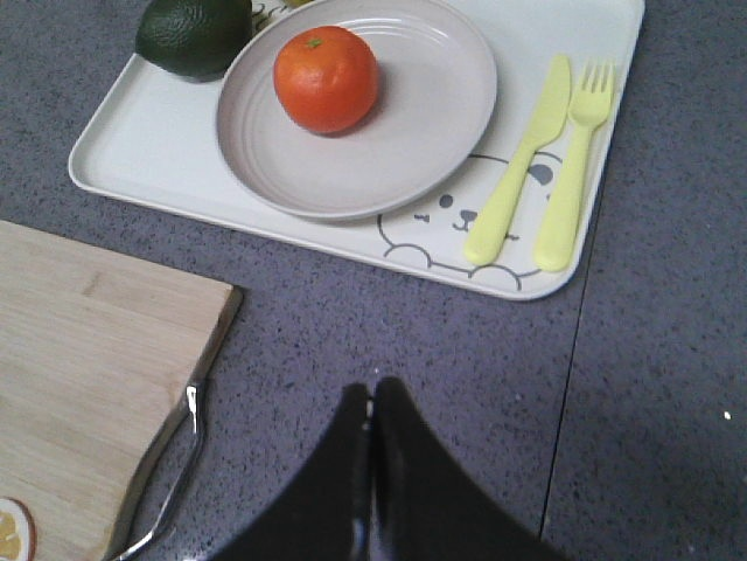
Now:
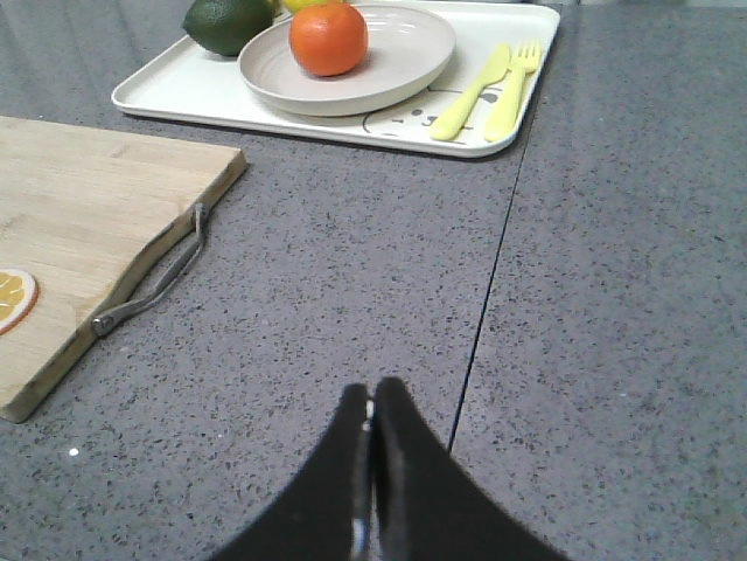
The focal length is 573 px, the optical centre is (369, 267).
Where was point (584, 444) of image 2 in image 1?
out of view
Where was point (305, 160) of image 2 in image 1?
[311, 286]
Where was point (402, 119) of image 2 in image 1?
[427, 215]
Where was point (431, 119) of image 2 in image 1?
[465, 218]
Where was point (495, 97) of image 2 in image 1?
[549, 173]
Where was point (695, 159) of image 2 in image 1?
out of view
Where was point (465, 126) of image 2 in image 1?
[508, 235]
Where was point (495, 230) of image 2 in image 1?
[547, 435]
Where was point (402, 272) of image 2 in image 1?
hidden
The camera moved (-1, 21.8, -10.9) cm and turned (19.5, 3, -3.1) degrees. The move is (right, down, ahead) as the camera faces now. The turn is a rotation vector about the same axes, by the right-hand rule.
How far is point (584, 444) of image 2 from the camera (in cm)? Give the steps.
Same point in image 1: out of view, so can't triangulate
Estimated depth ≈ 26.3 cm
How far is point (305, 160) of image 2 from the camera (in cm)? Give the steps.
Same point in image 1: (311, 286)
Lens distortion: small
Corrected for the turn = (311, 286) rotated by (-19.5, -3, 3.1) degrees = (268, 488)
Shift in y = 488 − 160 = 328 px
Pixels from centre = 488 − 267 = 221 px
Depth = (focal length × move down − pixels from centre × move ahead) ÷ shift = (573 × 21.8 − 221 × (-10.9)) ÷ 328 = (12491.4 − (-2408.9)) ÷ 328 = 14900.3 ÷ 328 = 45.4 cm
